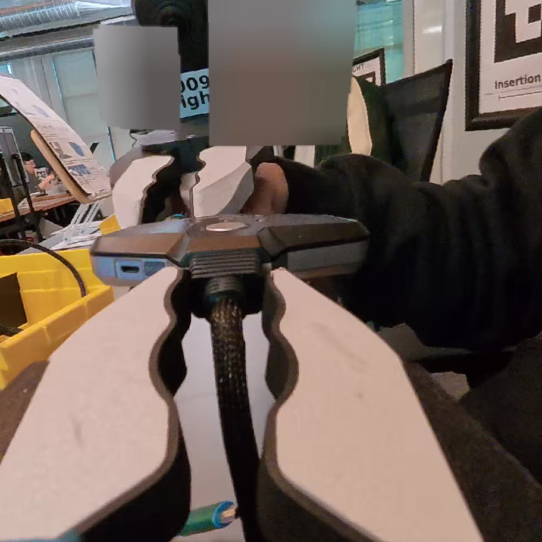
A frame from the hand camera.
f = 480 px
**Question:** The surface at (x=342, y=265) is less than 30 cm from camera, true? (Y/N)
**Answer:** Y

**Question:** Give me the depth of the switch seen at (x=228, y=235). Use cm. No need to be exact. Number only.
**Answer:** 15

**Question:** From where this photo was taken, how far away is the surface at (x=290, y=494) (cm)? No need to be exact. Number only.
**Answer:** 7

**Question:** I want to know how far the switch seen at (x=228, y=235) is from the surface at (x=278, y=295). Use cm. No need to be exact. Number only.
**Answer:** 5

